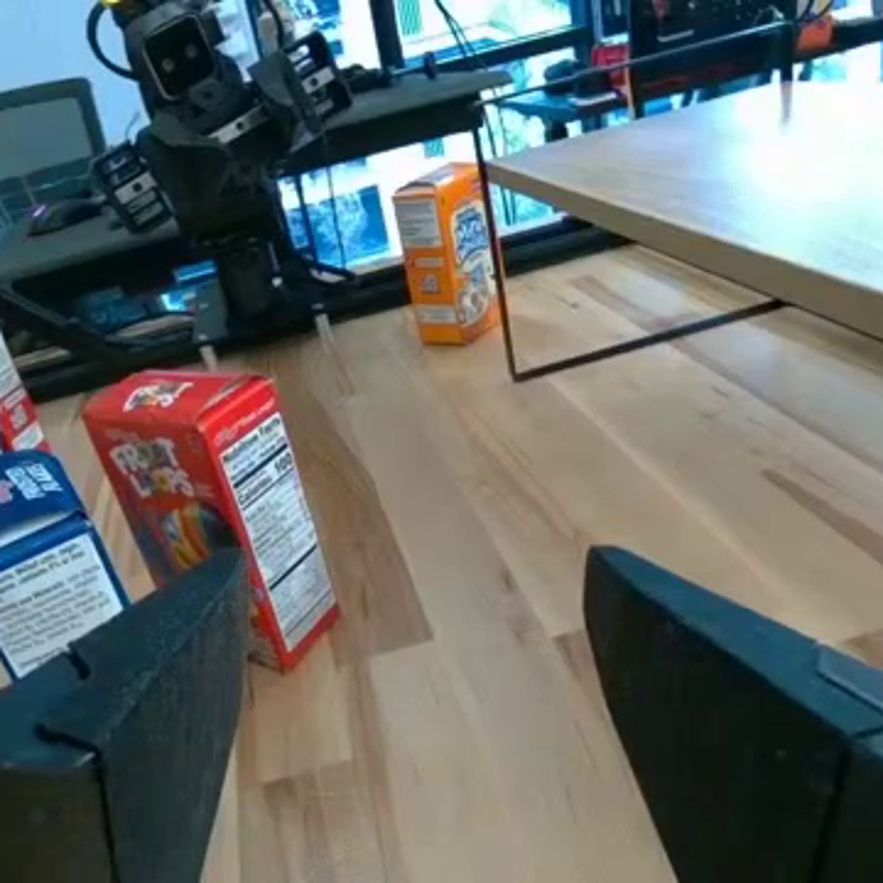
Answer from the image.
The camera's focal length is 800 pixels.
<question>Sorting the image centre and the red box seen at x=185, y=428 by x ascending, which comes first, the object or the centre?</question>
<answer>The object</answer>
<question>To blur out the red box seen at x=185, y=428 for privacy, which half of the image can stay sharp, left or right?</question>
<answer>Right</answer>
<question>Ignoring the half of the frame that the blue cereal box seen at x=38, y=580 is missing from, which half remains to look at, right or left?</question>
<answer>Left</answer>
